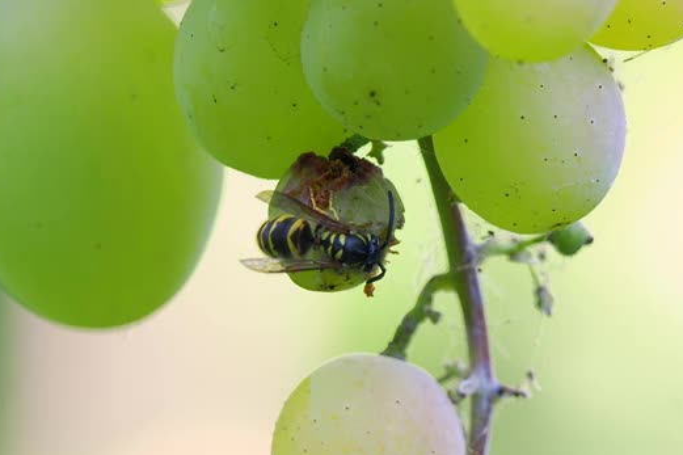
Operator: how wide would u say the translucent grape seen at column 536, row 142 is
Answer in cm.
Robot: Probably around 1.8 cm.
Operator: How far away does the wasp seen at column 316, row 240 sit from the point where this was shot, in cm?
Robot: It's 17.5 cm away.
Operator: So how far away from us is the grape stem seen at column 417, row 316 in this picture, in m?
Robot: That's 0.187 m.
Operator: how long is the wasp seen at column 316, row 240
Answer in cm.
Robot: Roughly 1.2 cm.
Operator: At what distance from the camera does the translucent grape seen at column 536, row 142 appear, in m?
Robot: Roughly 0.169 m from the viewpoint.
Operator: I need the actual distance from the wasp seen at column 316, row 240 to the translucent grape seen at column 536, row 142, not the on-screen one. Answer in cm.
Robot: Looks like 2.3 cm.
